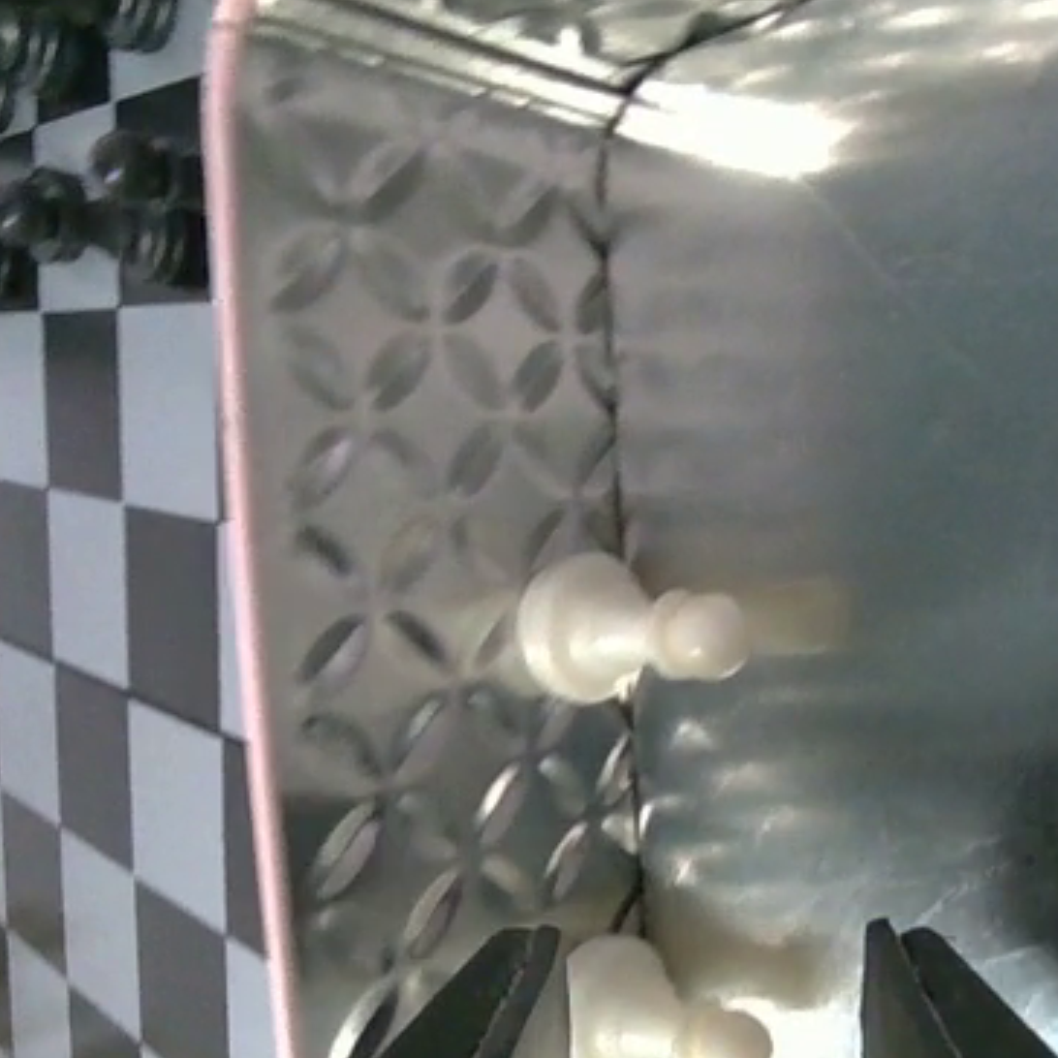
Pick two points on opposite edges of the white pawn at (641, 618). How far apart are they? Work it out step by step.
True size ≈ 2.3 cm
Edge pixels: (519, 641), (736, 601)
Size in the image = sqrt((736 - 519)^2 + (641 - 601)^2) = 221 px
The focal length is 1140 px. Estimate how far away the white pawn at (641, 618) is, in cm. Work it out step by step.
Distance = focal length * true size / size in the image = 1140 * 2.3 / 221 = 11.9 cm
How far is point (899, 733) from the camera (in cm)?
10.9
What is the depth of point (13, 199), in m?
0.151
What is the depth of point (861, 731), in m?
0.112
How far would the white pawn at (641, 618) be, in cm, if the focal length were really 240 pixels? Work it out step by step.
Distance = focal length * true size / size in the image = 240 * 2.3 / 221 = 2.5 cm
